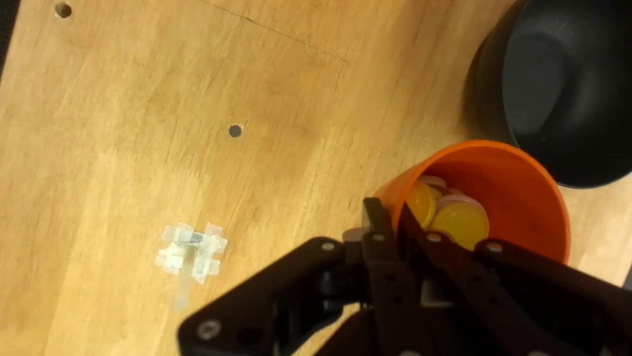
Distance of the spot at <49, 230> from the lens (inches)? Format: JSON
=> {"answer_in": 10.2}
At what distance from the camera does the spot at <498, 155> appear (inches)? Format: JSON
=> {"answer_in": 6.5}
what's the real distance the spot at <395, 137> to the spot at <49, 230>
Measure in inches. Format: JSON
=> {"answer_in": 10.7}
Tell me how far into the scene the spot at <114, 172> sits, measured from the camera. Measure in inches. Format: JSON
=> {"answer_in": 10.3}
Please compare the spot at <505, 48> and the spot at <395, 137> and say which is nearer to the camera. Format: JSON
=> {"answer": "spot at <505, 48>"}
